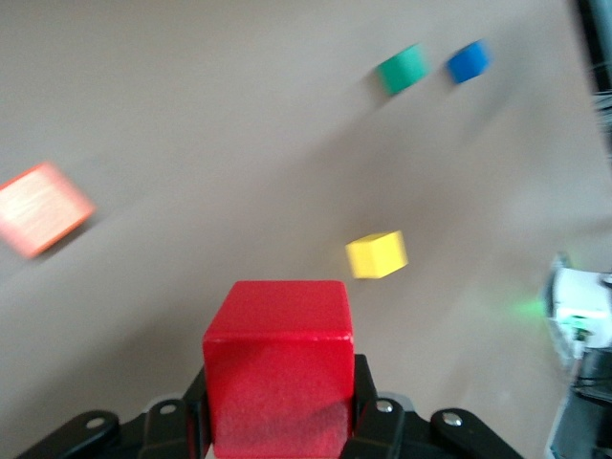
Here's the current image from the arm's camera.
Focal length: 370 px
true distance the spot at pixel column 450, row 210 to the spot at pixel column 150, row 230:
51.3 cm
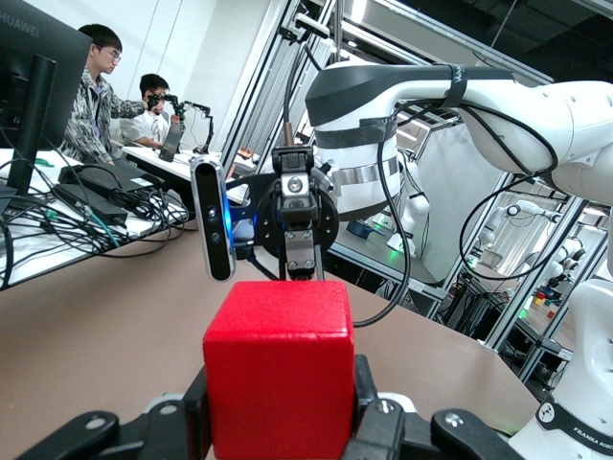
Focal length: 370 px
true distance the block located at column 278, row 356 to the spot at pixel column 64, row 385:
47.5 cm
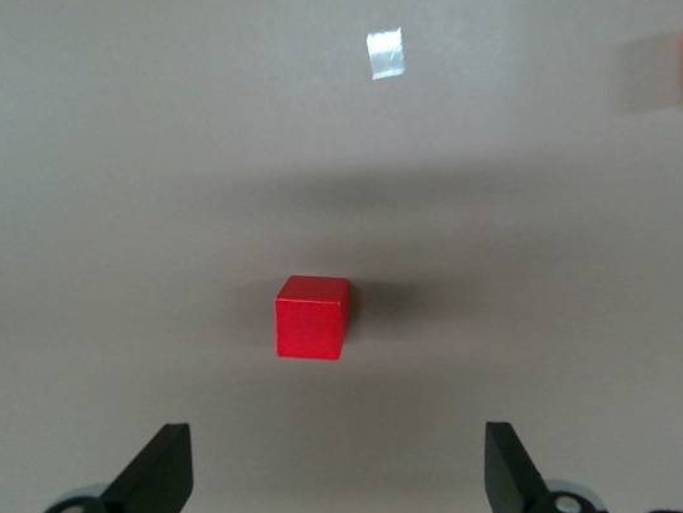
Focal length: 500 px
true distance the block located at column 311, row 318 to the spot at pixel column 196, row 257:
11.8 cm
